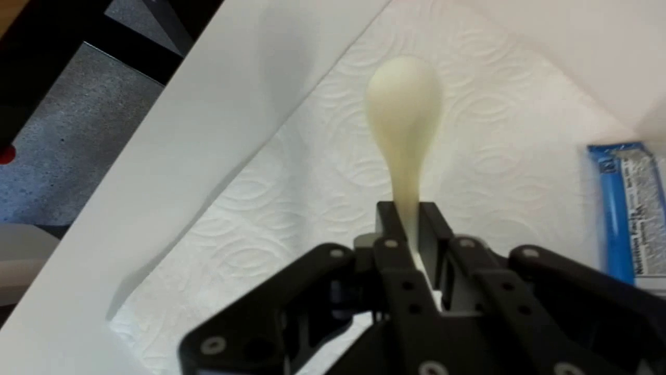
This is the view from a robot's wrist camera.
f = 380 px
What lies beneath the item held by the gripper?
A white embossed paper towel lies beneath it, on a white surface.

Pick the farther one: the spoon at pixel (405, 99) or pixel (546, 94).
pixel (546, 94)

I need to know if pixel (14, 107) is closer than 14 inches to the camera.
yes

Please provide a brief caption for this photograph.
Robot gripper holding a pale spoon

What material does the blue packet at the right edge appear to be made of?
Thin, shiny plastic or foil

